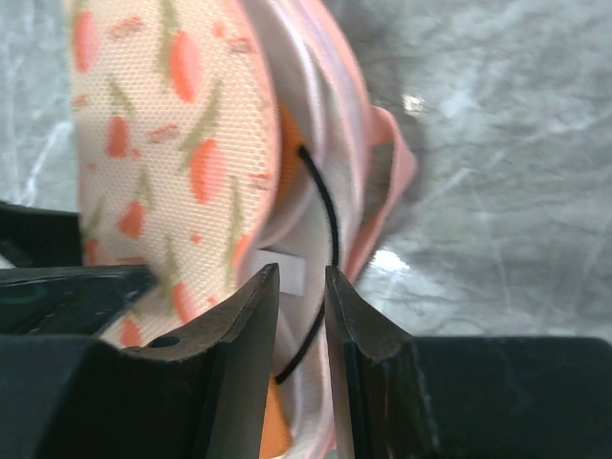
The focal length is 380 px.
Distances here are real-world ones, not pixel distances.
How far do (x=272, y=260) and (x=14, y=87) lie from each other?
28.9 cm

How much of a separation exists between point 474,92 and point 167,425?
0.530 ft

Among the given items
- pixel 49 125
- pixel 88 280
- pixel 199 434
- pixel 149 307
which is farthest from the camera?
pixel 49 125

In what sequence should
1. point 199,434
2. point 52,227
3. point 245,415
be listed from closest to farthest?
point 199,434, point 245,415, point 52,227

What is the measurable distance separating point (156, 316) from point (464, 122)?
189 mm

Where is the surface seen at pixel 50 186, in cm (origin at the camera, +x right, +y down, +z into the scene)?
(-22.9, -3.5, 32.4)

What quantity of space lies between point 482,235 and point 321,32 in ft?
0.362

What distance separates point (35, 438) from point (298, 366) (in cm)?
18.5

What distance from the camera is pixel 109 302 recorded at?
0.612ft

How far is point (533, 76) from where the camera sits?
0.147 m

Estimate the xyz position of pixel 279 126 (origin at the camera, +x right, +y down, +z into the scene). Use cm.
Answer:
(-1.5, -4.4, 16.4)

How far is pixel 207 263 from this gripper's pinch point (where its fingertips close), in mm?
59

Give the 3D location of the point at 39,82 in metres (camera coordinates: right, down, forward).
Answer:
(-0.221, -0.117, 0.300)

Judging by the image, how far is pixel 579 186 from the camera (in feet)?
0.482

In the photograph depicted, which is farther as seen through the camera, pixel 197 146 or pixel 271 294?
pixel 197 146

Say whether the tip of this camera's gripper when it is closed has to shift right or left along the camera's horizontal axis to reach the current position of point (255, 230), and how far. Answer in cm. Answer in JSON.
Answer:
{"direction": "left", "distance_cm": 2.0}

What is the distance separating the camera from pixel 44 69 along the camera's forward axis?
29.4cm

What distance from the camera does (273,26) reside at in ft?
0.511

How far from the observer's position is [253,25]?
0.520 feet

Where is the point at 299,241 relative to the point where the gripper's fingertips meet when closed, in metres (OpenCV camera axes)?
(-0.002, -0.011, 0.061)

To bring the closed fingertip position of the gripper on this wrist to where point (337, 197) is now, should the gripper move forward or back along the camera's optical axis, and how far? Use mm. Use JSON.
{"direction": "forward", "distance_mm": 35}

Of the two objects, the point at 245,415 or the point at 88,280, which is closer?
the point at 245,415

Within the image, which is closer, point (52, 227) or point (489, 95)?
point (489, 95)

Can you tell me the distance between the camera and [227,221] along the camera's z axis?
17.5 cm

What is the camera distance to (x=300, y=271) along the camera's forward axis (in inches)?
8.40

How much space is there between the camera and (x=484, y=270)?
17.0 cm

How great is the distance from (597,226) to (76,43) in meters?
0.261
